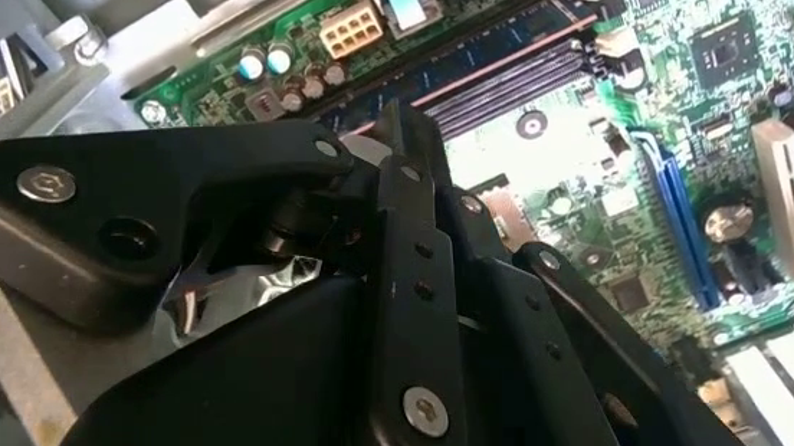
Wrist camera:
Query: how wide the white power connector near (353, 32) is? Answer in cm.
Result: 1.4 centimetres
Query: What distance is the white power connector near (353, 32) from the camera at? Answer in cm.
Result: 18.1 centimetres
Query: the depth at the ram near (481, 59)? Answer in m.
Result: 0.168 metres
